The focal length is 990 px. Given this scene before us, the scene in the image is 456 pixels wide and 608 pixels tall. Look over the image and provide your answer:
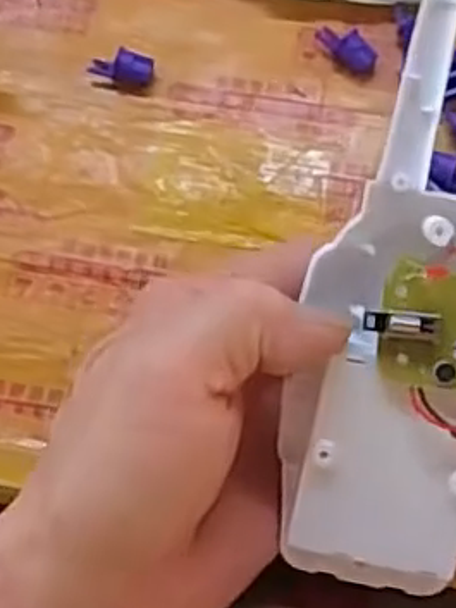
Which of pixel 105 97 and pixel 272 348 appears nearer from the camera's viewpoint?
pixel 272 348

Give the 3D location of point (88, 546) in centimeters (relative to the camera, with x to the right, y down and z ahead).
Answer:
(-3.2, 5.6, 23.5)

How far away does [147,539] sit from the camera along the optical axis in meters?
0.242

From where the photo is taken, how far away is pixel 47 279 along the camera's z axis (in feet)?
1.311

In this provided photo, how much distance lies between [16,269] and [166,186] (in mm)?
69

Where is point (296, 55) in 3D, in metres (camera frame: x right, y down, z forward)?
(0.030, -0.107, 0.422)

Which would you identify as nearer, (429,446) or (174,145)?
(429,446)

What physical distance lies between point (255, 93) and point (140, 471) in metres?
0.228

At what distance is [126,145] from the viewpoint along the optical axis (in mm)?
414

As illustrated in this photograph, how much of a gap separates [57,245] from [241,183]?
0.260ft

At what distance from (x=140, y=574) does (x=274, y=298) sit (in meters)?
0.076

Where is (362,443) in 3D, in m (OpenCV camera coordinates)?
(0.035, 0.037, 0.262)

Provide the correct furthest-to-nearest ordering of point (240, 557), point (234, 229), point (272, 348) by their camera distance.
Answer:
point (234, 229) > point (240, 557) > point (272, 348)

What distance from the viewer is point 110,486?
232mm

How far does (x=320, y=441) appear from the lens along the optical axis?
26.2 cm

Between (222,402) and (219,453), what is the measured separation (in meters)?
0.013

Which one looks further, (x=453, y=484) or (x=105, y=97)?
(x=105, y=97)

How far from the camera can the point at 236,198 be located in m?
0.402

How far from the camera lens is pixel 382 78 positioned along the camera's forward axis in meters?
0.416

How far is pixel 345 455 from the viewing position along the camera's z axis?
263mm

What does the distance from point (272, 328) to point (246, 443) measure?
4.0 cm

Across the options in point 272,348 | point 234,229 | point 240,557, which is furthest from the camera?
point 234,229

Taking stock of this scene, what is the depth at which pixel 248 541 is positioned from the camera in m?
0.272
